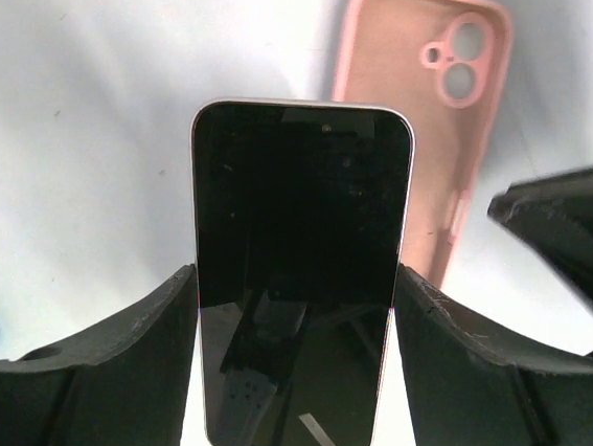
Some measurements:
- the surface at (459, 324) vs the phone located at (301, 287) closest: The surface at (459, 324)
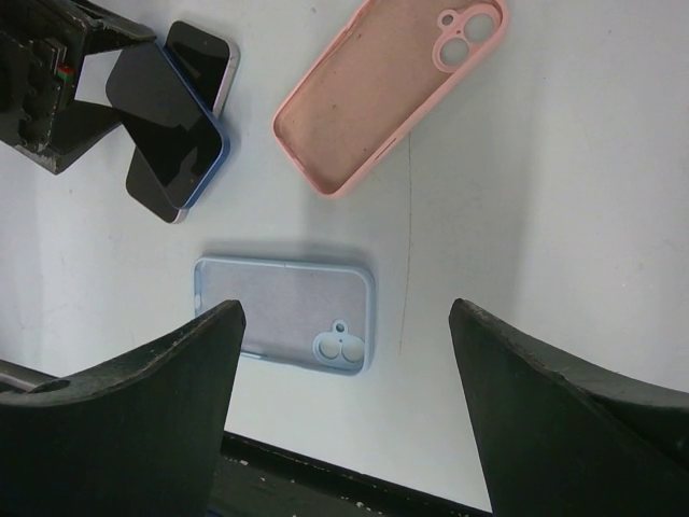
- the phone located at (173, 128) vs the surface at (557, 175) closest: The surface at (557, 175)
